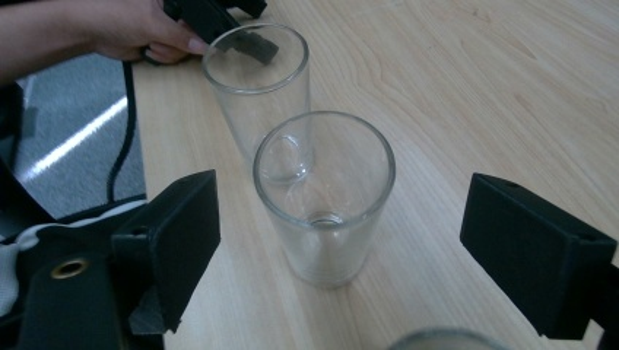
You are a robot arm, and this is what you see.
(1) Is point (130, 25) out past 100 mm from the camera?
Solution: yes
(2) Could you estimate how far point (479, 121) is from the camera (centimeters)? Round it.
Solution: approx. 29 cm
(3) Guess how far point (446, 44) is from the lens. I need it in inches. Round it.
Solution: approx. 14 in
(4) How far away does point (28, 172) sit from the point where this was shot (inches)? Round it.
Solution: approx. 42 in
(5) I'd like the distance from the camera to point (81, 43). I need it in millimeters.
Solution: approx. 313 mm
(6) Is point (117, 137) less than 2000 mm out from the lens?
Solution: yes
